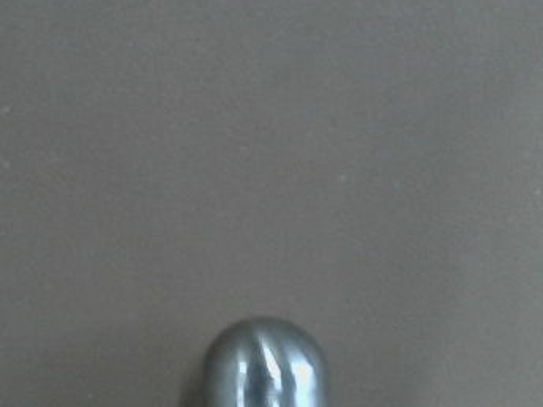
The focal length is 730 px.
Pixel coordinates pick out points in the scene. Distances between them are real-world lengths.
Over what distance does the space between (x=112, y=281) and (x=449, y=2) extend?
3.67 inches

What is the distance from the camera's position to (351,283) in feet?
0.531

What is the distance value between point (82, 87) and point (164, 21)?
0.072ft

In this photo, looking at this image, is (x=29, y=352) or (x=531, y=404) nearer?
(x=29, y=352)

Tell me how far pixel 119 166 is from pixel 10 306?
0.037 meters

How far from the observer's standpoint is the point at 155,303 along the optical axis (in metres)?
0.153

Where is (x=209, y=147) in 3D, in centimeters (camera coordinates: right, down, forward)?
(-1.3, -1.2, 15.5)

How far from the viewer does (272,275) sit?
0.520 ft

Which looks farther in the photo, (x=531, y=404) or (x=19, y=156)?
(x=531, y=404)

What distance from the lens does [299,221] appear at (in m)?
0.159

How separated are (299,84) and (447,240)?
48 mm

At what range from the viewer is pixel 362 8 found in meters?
0.159

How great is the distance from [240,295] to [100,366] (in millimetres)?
34

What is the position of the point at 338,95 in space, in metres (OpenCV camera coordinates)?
(0.014, -0.023, 0.159)

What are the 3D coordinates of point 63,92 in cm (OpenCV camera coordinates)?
(-4.3, -2.3, 14.9)

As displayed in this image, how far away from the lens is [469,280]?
0.167m

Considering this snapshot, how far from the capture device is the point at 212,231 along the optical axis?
6.12 inches

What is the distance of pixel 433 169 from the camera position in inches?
6.45

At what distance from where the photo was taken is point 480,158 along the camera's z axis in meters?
0.165
